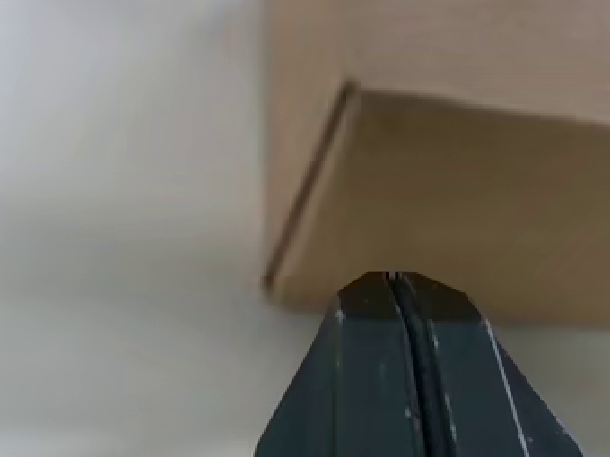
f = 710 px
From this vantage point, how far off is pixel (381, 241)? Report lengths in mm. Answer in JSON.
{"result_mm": 97}
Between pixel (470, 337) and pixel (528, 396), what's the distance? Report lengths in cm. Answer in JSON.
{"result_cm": 0.9}
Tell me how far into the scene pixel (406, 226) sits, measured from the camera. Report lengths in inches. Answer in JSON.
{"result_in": 3.7}
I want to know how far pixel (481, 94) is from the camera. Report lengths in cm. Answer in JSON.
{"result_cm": 8.0}
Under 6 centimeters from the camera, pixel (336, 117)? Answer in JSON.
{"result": false}
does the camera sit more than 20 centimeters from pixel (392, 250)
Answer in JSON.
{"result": false}
